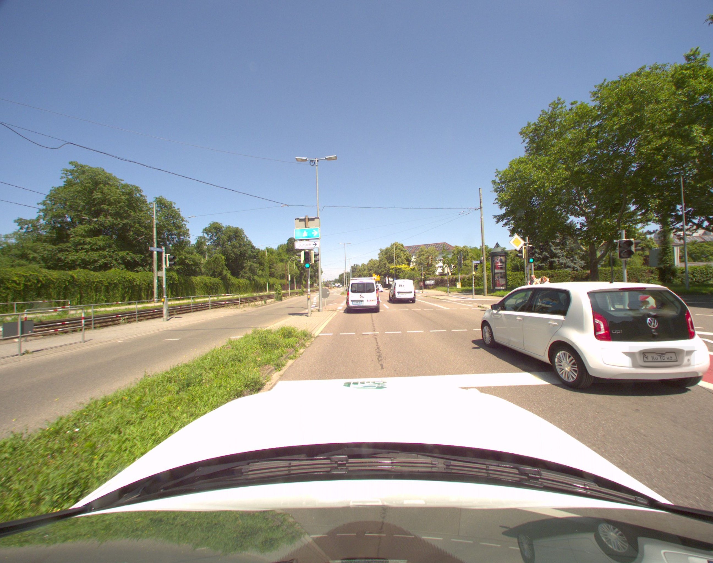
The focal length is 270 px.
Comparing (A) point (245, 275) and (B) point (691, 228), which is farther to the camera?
(A) point (245, 275)

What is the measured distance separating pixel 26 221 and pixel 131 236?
40.2ft

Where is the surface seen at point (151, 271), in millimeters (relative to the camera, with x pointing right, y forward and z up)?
(-24007, 30479, 928)

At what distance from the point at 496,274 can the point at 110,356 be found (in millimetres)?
29222

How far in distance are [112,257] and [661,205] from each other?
57277mm

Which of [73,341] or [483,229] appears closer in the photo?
[73,341]

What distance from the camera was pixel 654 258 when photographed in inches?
1651

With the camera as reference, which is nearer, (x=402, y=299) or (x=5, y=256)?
(x=402, y=299)

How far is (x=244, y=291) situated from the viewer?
51.6 metres

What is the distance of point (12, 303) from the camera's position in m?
16.8

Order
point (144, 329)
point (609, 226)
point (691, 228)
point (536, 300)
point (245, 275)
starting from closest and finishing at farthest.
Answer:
1. point (536, 300)
2. point (144, 329)
3. point (609, 226)
4. point (691, 228)
5. point (245, 275)

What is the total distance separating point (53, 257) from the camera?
93.7 feet

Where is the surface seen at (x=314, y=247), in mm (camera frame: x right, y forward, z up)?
(-2268, 12714, 1536)

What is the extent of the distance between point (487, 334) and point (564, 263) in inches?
1796

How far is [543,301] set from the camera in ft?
14.4

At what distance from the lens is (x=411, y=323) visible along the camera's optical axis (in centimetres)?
971

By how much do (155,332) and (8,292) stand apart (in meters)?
16.1

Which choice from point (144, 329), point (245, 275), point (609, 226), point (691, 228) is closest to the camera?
point (144, 329)

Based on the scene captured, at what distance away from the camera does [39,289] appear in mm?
18344

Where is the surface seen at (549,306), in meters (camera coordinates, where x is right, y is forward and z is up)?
(3.08, 4.36, -0.42)

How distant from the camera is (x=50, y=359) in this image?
6279mm

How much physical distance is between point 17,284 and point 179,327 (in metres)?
16.0

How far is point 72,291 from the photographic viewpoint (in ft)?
66.9
